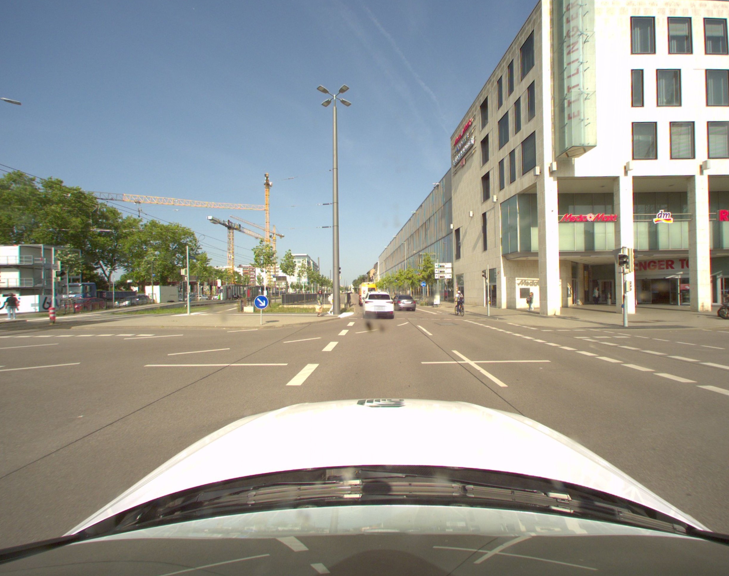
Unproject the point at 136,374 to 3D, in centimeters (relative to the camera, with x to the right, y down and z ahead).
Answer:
(-444, 168, 582)

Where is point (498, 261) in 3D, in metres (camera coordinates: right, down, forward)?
(11.84, -2.28, 24.78)

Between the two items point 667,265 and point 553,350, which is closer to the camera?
point 553,350

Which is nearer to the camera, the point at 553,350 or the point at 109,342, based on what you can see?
the point at 553,350

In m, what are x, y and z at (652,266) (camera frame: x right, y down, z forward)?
(26.20, -1.93, 24.87)

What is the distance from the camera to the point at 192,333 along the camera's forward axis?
11.5 metres

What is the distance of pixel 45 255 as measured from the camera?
4262 cm

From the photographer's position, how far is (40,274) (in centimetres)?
4190

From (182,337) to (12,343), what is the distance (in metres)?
4.72

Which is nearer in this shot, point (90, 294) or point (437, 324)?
point (437, 324)

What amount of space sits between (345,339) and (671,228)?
92.8 feet

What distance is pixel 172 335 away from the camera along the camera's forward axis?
10872 mm

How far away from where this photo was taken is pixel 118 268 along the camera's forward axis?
7459 cm

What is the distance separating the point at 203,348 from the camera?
8428mm

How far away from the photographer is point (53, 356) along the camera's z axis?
749 cm

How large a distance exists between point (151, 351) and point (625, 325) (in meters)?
18.4

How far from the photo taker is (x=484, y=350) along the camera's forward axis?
7.67 metres

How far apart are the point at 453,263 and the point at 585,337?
1052 inches

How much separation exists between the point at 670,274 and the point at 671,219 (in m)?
5.62

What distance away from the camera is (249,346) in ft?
28.6

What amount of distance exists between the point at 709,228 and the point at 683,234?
88.9 inches

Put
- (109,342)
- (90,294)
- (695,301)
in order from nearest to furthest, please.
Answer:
(109,342), (695,301), (90,294)

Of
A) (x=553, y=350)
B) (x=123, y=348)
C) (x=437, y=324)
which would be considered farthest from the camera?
(x=437, y=324)
